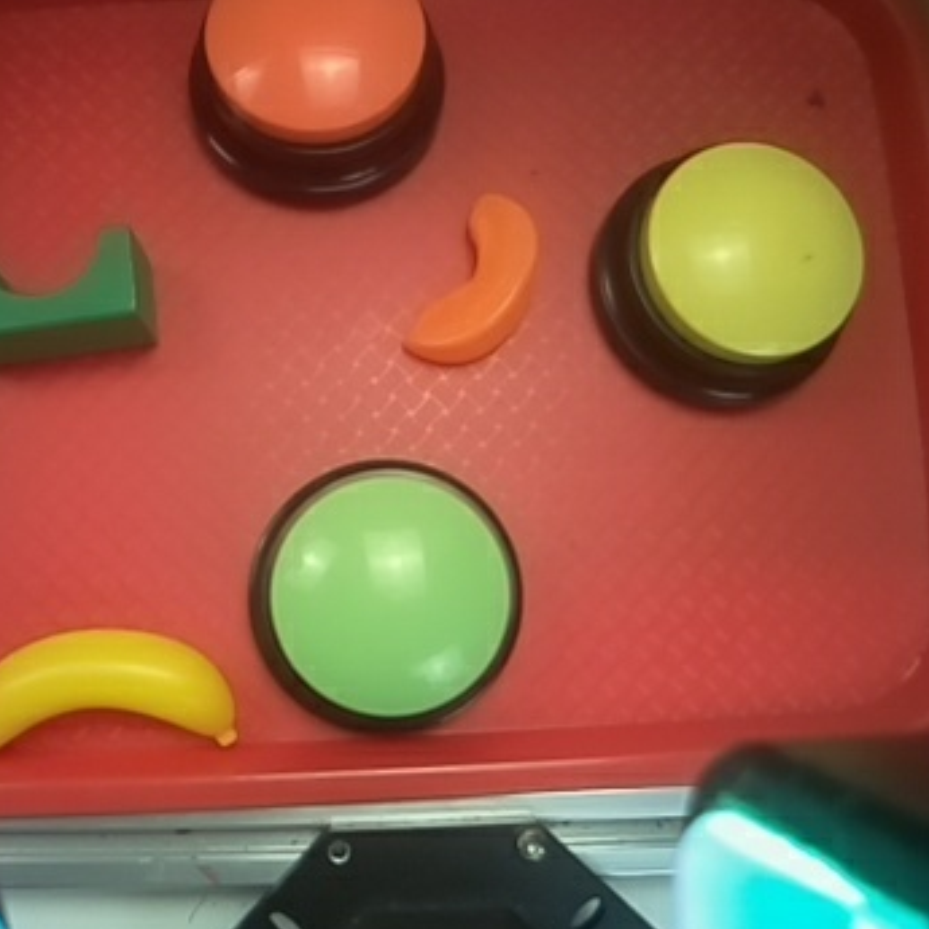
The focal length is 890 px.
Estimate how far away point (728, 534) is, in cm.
29.2
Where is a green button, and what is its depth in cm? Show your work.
Pixel: (386, 591)
Edge pixels: (251, 597), (518, 597)
Size in pixels = 518 - 251 = 267 px
Actual size: about 8.0 cm
Distance from the camera = focal length * actual size / size in pixels = 890 * 8.0 / 267 = 26.7 cm
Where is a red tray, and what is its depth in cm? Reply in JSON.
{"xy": [806, 448], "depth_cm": 29.5}
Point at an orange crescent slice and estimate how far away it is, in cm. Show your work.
Pixel: (477, 281)
Edge pixels: (444, 365), (525, 210)
Size in pixels = sqrt((525 - 444)^2 + (365 - 210)^2) = 175 px
Actual size: about 5.8 cm
Distance from the camera = focal length * actual size / size in pixels = 890 * 5.8 / 175 = 29.5 cm
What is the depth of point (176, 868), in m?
0.289
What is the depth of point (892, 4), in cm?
29.1
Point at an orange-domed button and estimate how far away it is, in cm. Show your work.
Pixel: (319, 52)
Edge pixels: (203, 44), (429, 44)
Size in pixels = 429 - 203 = 226 px
Actual size: about 7.0 cm
Distance from the camera = focal length * actual size / size in pixels = 890 * 7.0 / 226 = 27.6 cm
